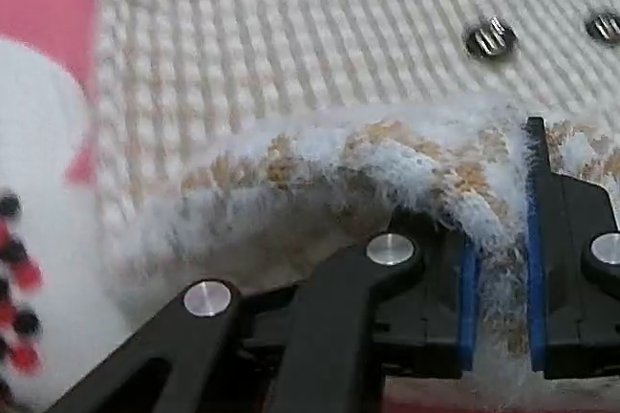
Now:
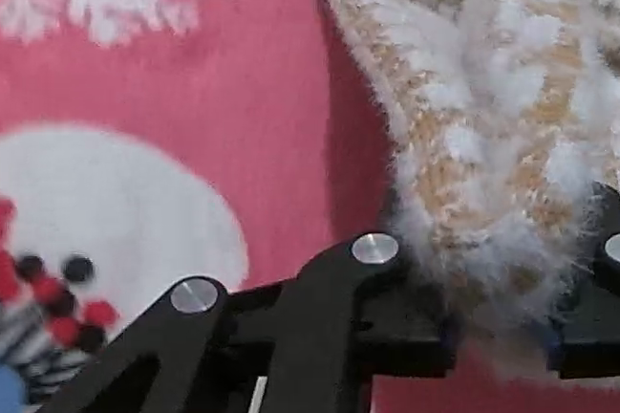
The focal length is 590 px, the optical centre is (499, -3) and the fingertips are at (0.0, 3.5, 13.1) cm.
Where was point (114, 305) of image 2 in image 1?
out of view
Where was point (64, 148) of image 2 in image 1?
out of view
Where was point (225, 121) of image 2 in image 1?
[69, 5]
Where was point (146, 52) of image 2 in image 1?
out of view
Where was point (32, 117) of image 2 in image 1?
out of view
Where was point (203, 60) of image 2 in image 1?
out of view
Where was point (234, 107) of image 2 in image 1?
out of view
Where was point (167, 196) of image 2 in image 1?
[22, 75]
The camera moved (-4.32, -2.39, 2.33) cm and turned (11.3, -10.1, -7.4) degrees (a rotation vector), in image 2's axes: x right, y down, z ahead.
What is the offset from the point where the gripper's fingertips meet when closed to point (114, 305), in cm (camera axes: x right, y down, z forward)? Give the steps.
In image 1: out of view, so can't triangulate
Depth: about 13.3 cm
Right of the camera: about -11.8 cm
Down from the camera: about 9.4 cm
From the fingertips = (right, down, depth) - fingertips = (-11.8, 9.4, 13.3) - (0.0, 3.5, 13.1) = (-11.8, 5.9, 0.2) cm
If I closed now, would that point be between the fingertips? no
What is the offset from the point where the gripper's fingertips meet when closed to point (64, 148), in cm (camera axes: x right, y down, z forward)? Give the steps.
In image 1: out of view, so can't triangulate
Depth: about 16.1 cm
Right of the camera: about -15.3 cm
Down from the camera: about 5.3 cm
From the fingertips = (right, down, depth) - fingertips = (-15.3, 5.3, 16.1) - (0.0, 3.5, 13.1) = (-15.3, 1.8, 3.0) cm
If I closed now, would that point be between the fingertips? no
